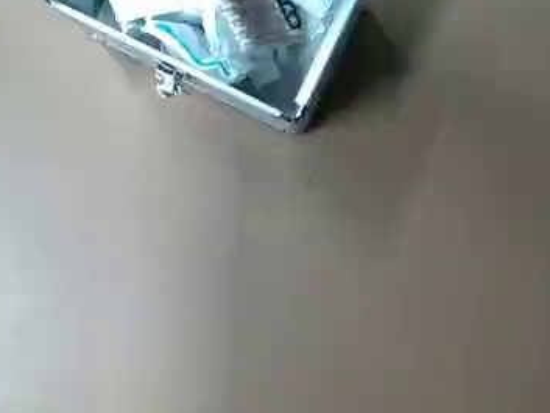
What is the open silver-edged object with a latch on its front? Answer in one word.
Case
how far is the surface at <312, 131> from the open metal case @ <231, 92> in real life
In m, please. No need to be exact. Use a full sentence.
The real-world distance between the open metal case @ <231, 92> and the surface at <312, 131> is approximately 0.14 m.
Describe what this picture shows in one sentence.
An open case with silver metal edges and a latch, holding plastic-wrapped items, sits at the top of a mostly bare, brownish-grey surface.
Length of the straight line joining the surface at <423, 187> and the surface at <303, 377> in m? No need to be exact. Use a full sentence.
The surface at <303, 377> lies at a distance from the surface at <423, 187> of about 0.25 m.
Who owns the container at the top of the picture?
The photo doesn't show who owns it, so I can't tell.
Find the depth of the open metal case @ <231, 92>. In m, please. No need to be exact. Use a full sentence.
Judging by eye, the open metal case @ <231, 92> is 0.55 m from the camera.
